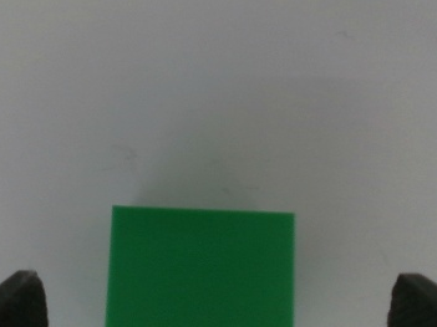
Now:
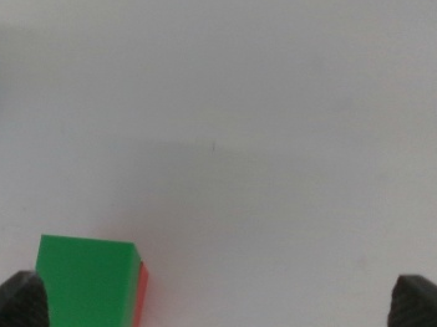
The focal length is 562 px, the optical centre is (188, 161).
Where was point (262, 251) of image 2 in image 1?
out of view
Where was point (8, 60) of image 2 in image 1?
out of view
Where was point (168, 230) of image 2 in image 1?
out of view
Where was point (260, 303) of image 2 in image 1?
out of view
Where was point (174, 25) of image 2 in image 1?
out of view
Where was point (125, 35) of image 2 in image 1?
out of view
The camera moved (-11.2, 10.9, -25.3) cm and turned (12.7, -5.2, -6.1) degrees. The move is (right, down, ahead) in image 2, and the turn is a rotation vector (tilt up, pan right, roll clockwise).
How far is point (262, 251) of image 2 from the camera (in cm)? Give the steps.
Match in image 1: out of view, so can't triangulate
Depth ≈ 40.5 cm
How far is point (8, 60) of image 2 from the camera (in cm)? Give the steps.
Match in image 1: out of view, so can't triangulate
Depth ≈ 45.1 cm
